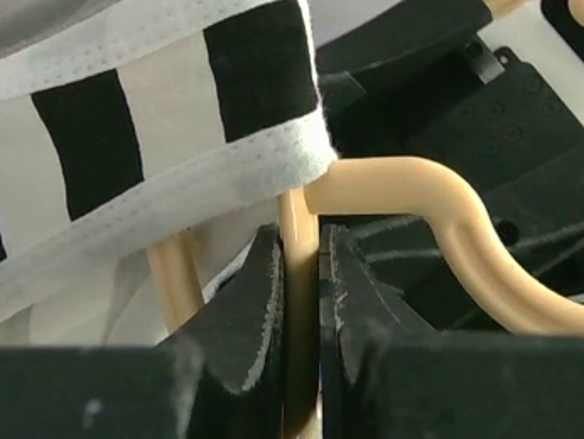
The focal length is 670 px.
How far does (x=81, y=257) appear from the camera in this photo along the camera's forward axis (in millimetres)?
142

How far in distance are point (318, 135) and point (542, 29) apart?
0.14 meters

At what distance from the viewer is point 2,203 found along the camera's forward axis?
0.15m

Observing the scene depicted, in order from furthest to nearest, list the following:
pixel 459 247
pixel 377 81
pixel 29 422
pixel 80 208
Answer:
1. pixel 377 81
2. pixel 80 208
3. pixel 459 247
4. pixel 29 422

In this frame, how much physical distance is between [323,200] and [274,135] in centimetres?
1.5

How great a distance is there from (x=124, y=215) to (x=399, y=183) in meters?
0.06

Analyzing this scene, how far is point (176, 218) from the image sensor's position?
13.0 centimetres

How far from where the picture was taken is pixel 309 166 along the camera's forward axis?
0.12 meters

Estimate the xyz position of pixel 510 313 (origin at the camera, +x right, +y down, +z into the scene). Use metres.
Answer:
(0.037, 0.016, 0.113)

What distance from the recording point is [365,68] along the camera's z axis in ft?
0.65

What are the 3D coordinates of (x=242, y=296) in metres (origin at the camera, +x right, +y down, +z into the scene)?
(-0.007, 0.011, 0.101)

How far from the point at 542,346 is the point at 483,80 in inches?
7.41

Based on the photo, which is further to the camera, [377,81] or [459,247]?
[377,81]

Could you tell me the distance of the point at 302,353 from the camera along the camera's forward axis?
0.366ft

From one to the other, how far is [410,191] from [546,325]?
1.26 inches

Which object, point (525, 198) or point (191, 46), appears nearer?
point (191, 46)

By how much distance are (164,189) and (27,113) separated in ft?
0.12

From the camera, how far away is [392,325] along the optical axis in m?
0.09

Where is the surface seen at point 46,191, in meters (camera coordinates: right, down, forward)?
(-0.051, -0.006, 0.142)

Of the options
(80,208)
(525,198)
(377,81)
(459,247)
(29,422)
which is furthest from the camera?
(377,81)

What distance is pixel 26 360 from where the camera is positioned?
0.116 feet

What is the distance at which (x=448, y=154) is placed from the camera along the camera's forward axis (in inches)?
8.07

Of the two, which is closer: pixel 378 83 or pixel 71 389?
pixel 71 389
